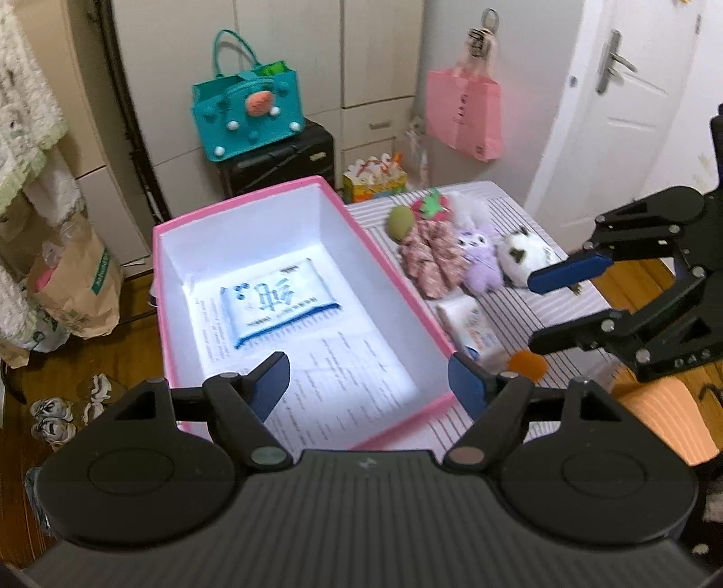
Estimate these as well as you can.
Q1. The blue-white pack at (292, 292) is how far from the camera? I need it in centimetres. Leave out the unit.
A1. 37.5

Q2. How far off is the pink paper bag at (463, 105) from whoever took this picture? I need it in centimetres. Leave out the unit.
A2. 94.7

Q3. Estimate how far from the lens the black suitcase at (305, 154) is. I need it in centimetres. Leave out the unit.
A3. 91.6

